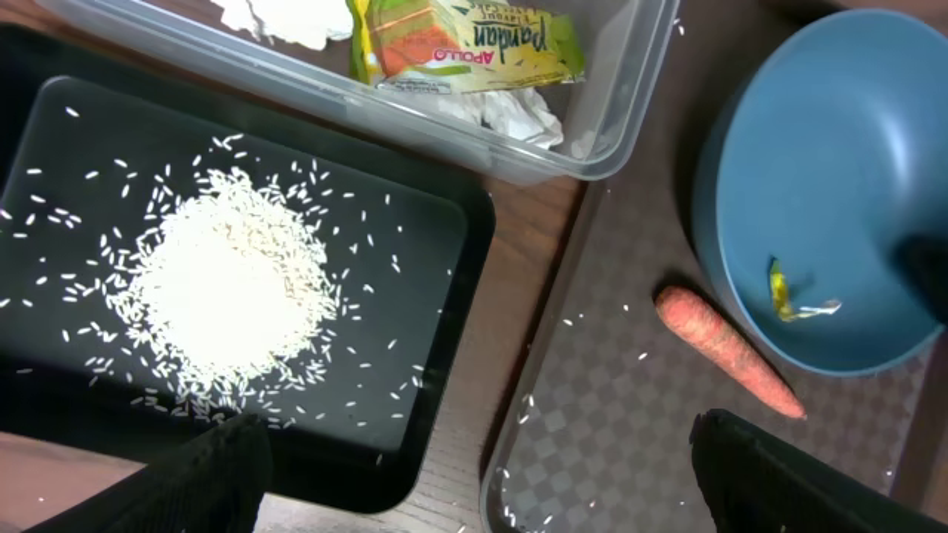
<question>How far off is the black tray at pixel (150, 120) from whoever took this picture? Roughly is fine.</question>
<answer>approximately 11 in</answer>
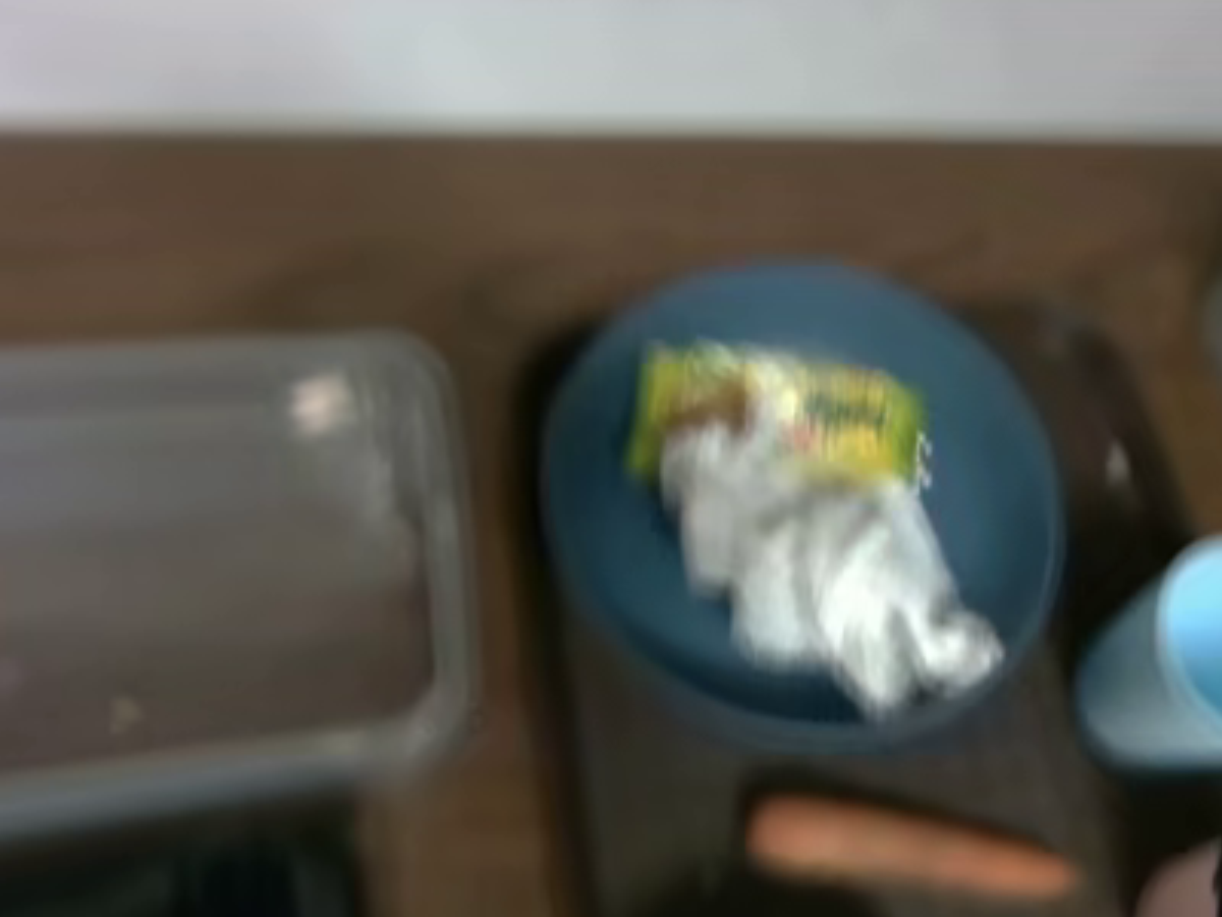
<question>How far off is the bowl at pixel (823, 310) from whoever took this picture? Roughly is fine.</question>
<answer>approximately 17 in</answer>
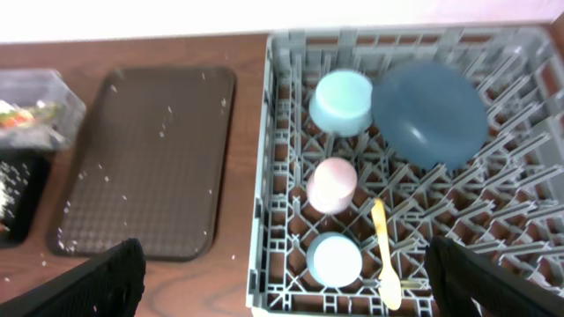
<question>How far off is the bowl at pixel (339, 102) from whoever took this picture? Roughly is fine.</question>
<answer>approximately 18 in</answer>
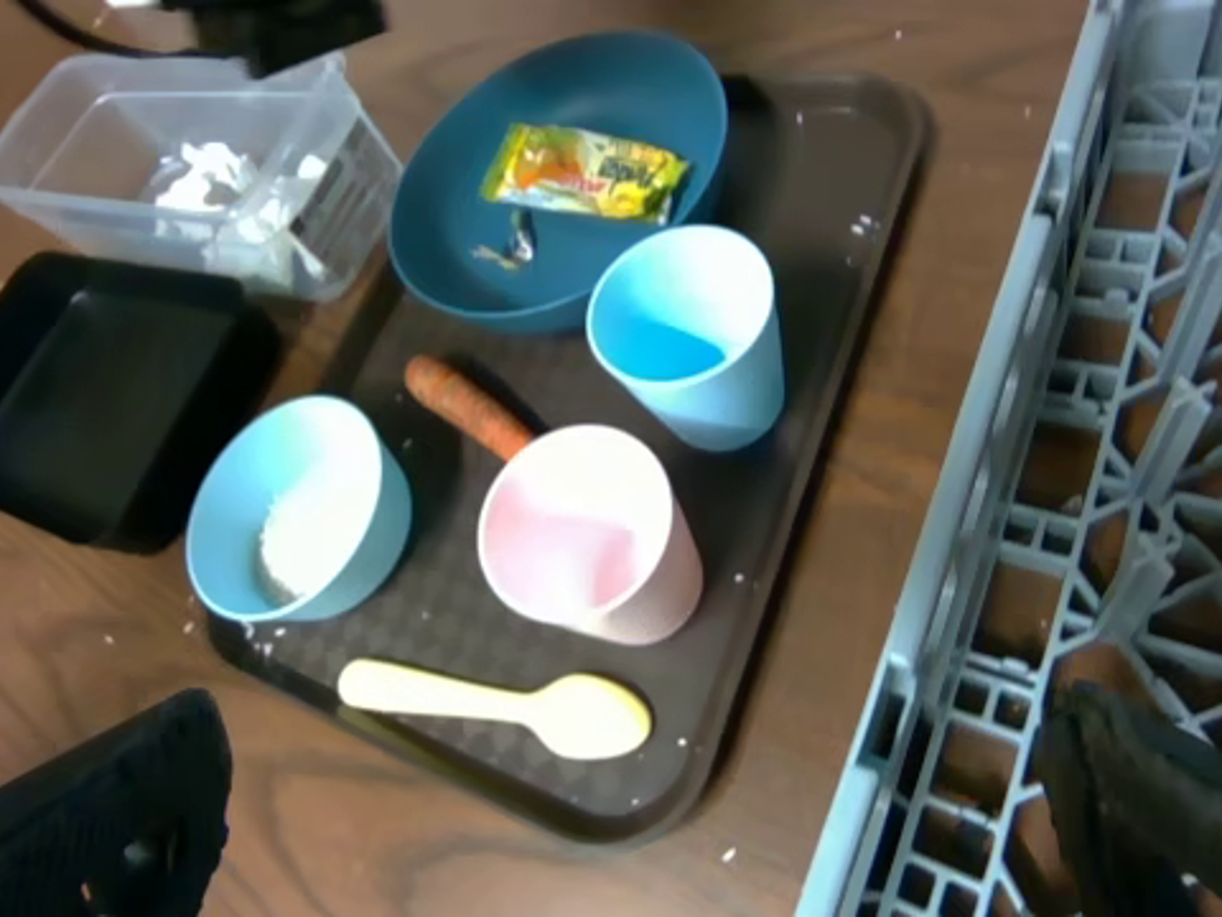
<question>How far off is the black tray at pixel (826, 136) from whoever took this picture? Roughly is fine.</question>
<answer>approximately 18 in</answer>
